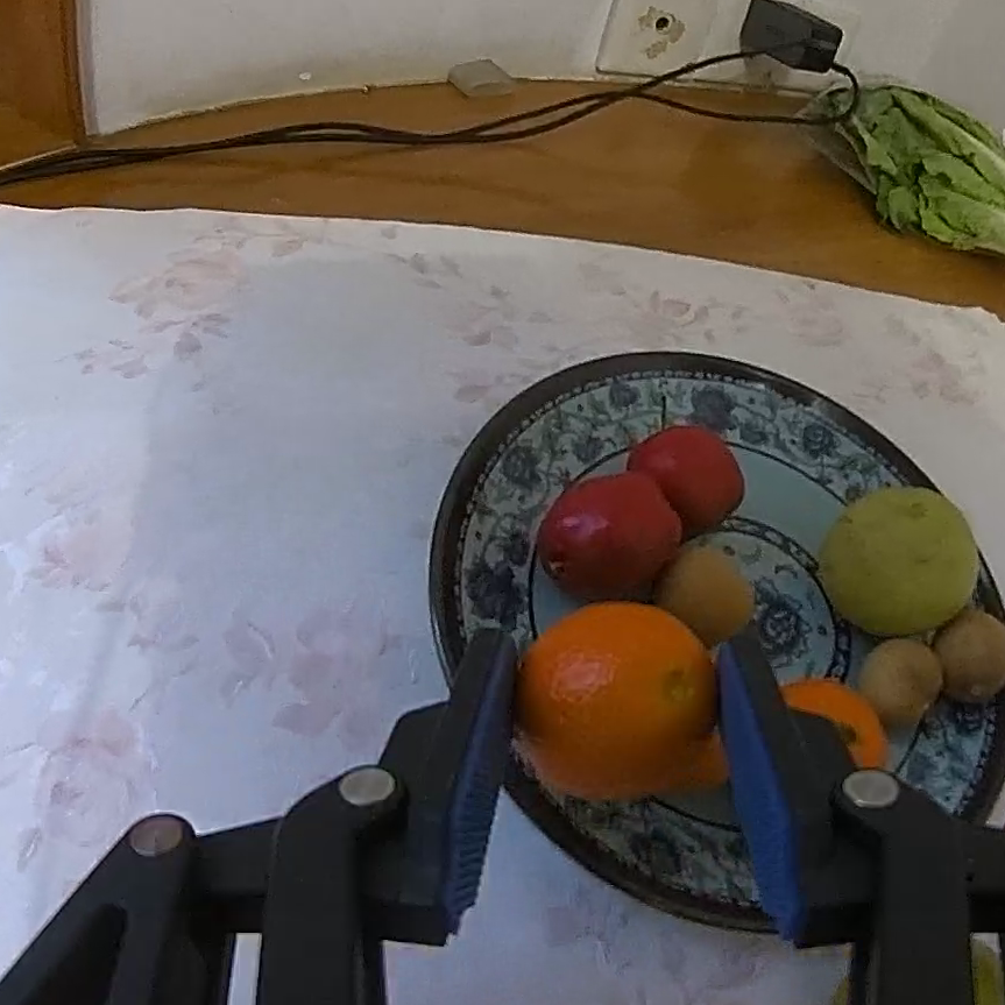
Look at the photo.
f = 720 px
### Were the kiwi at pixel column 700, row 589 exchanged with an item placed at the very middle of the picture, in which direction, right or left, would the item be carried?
Right.

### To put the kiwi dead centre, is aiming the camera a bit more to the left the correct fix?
No.

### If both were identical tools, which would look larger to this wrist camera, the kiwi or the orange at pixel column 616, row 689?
The orange.

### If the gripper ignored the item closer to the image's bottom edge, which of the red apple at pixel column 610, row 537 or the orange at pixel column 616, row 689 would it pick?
The red apple.

